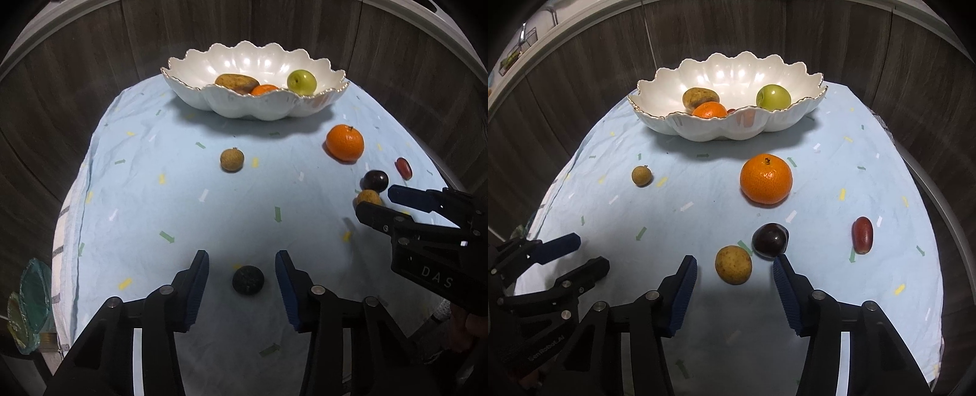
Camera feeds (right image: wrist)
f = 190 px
### Find which of the mandarin at pixel (x=766, y=178) and the round tan fruit at pixel (x=733, y=264) lies farther from the camera.
mandarin

### Could you figure out which of the dark plum at pixel (x=770, y=238) and the spot at pixel (x=884, y=204) is farther away?
spot at pixel (x=884, y=204)

### how far away is the red date at pixel (x=862, y=234) from the camera in this shot
Give it in centimetres. Just the number.
12.9

### How far apart are the round tan fruit at pixel (x=733, y=264) and the longan at pixel (x=641, y=176) in real space, point to point? Give it in centimetres. Just the number.
13.7

### Please tell me the depth of the longan at pixel (x=641, y=176) as seen from the camera. Give it in centimetres. Just the number.
18.2

### In terms of distance to the camera, which is greater: the spot at pixel (x=624, y=298) or the spot at pixel (x=607, y=208)?
spot at pixel (x=607, y=208)

### Need depth of the green apple at pixel (x=773, y=96) from the camera. Give it in centimetres. Just the number.
20.5

### Compute the depth of the white scalloped bowl at pixel (x=717, y=128) in camera coordinates. Give it in centimetres. Just the number.
16.6

